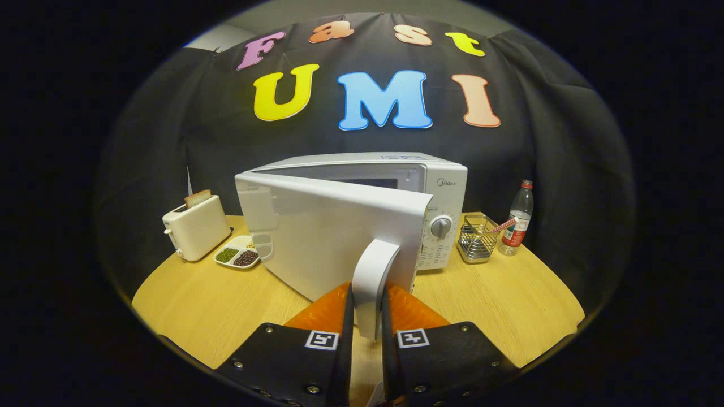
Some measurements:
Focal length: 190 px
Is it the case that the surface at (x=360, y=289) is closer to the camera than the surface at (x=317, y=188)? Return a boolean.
true
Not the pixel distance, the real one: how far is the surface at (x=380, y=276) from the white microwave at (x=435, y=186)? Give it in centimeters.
19.5cm
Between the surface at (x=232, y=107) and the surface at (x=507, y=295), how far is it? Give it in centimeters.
116.8cm
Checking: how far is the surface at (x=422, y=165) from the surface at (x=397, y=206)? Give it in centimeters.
16.3cm
